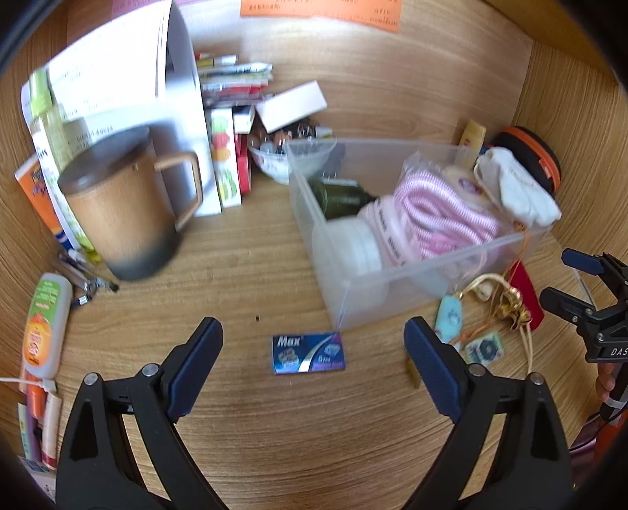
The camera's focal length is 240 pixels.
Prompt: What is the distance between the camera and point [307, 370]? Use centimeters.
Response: 14.1 centimeters

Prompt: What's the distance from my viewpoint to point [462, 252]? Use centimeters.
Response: 12.7 centimeters

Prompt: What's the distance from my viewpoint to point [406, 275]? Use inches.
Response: 4.6 inches

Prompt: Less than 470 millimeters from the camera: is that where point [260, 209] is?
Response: yes

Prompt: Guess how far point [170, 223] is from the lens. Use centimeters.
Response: 18.3 centimeters

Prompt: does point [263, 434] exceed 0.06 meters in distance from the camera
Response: yes

